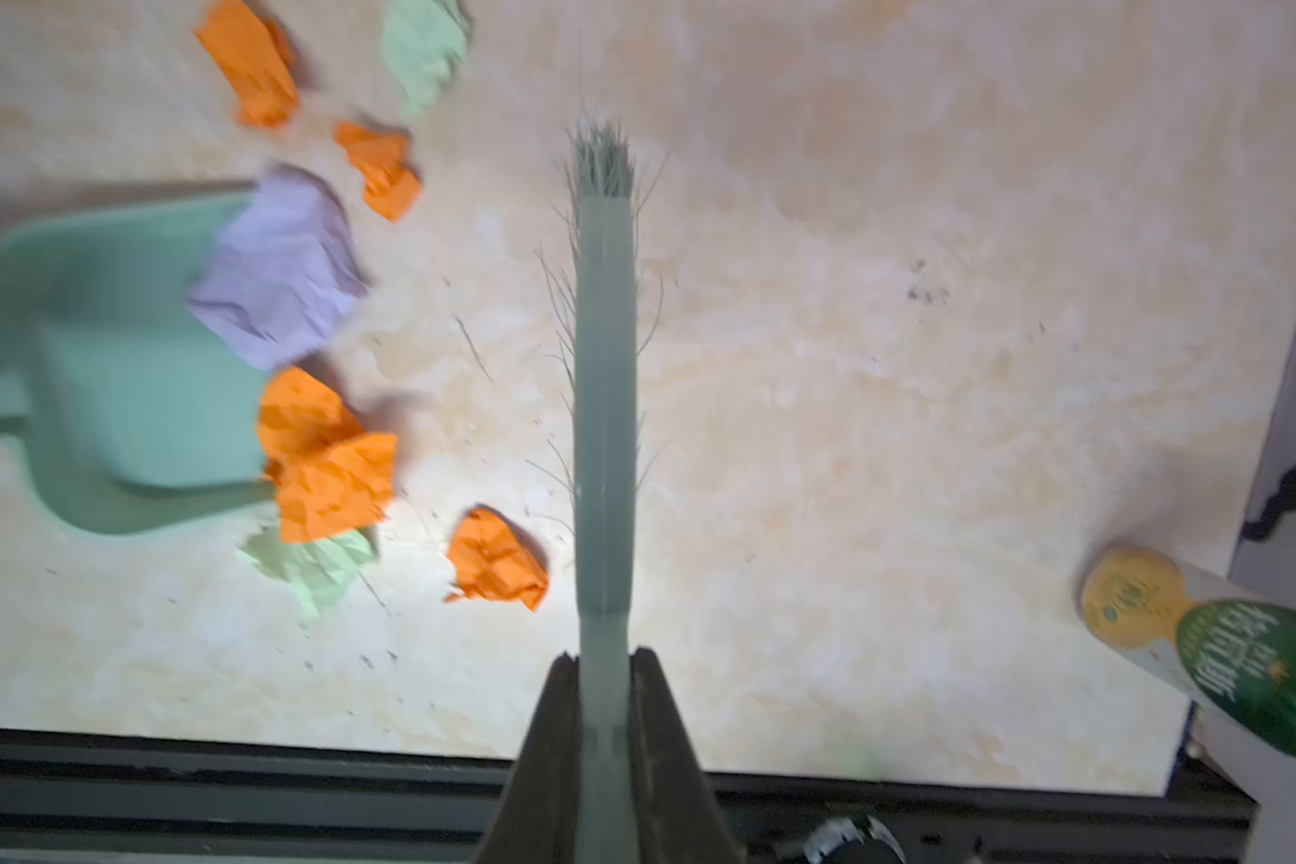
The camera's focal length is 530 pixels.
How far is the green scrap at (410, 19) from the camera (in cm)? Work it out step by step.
Real size ≈ 3.9 cm
Edges: (382, 23), (461, 13)
Size in pixels = √((461 - 382)² + (23 - 13)²) = 80 px
Depth = focal length × real size / size in pixels = 530 × 3.9 / 80 = 25.8 cm
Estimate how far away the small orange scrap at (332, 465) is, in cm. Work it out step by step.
Real size ≈ 7.5 cm
Edges: (310, 376), (349, 529)
Size in pixels = √((349 - 310)² + (529 - 376)²) = 158 px
Depth = focal length × real size / size in pixels = 530 × 7.5 / 158 = 25.2 cm
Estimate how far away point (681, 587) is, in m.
0.317
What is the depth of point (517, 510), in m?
0.301
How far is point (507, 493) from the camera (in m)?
0.299
